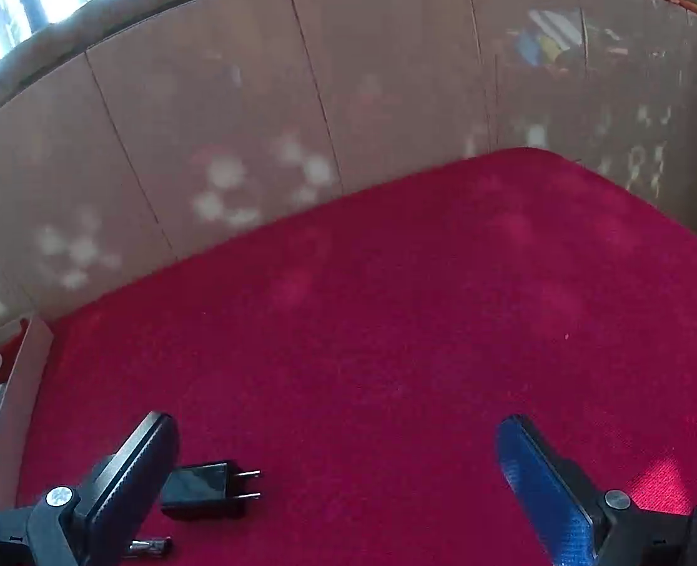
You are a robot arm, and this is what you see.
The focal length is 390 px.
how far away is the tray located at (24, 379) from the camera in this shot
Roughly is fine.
25 cm.
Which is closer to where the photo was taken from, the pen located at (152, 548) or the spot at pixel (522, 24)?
The pen located at (152, 548).
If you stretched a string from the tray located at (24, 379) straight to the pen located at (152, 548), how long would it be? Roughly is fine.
23 cm.
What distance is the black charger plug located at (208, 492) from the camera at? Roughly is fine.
16 cm.
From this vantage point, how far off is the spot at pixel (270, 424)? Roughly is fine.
21 cm.
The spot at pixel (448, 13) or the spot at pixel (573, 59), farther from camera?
The spot at pixel (573, 59).
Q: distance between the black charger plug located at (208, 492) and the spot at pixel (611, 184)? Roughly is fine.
44 cm.
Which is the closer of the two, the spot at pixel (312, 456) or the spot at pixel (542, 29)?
The spot at pixel (312, 456).
